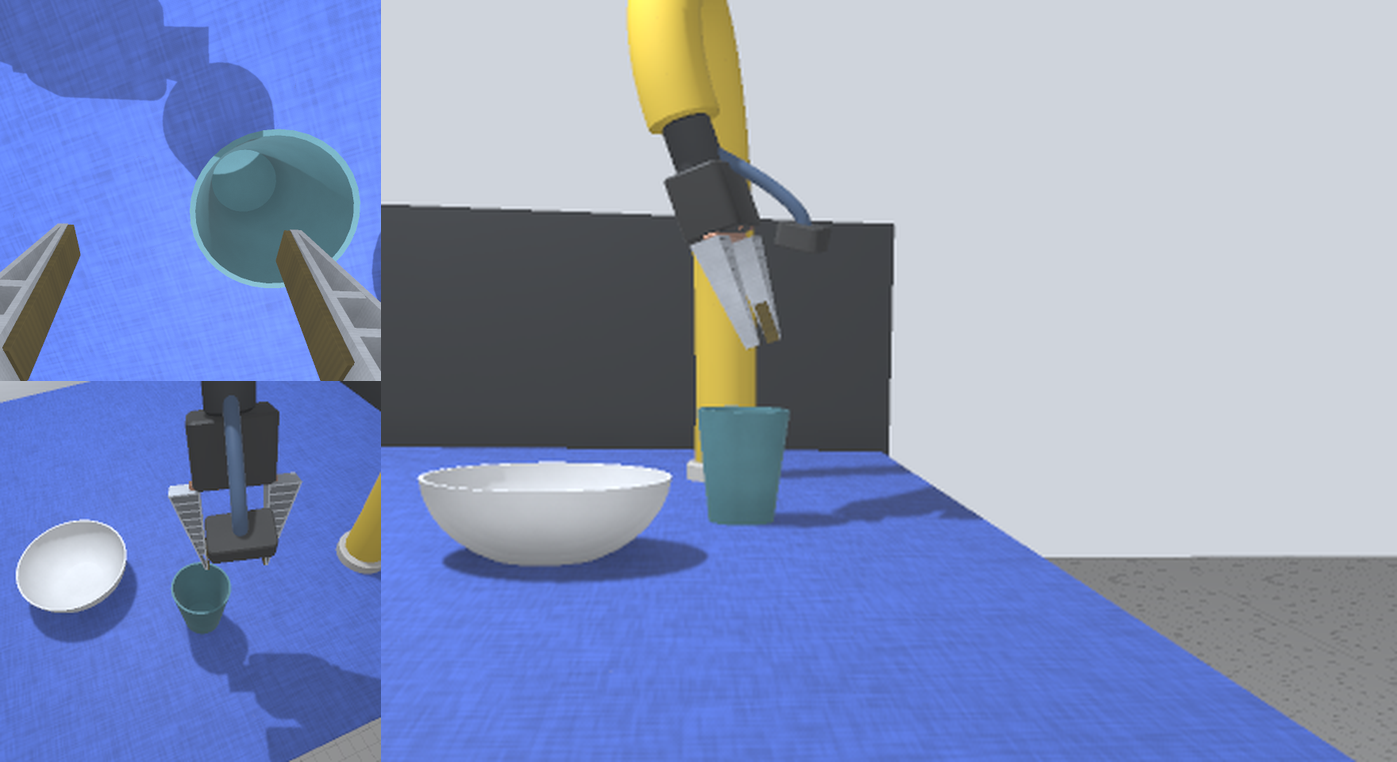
farther item, the cup at (271, 203) vs the surface at (306, 172): cup at (271, 203)
the surface at (294, 219) distance from lens (m): 0.20
the surface at (108, 374)/the surface at (236, 109) farther from lens: surface at (108, 374)
depth to the surface at (109, 121) (m): 0.25
depth of the surface at (281, 333) (m): 0.28
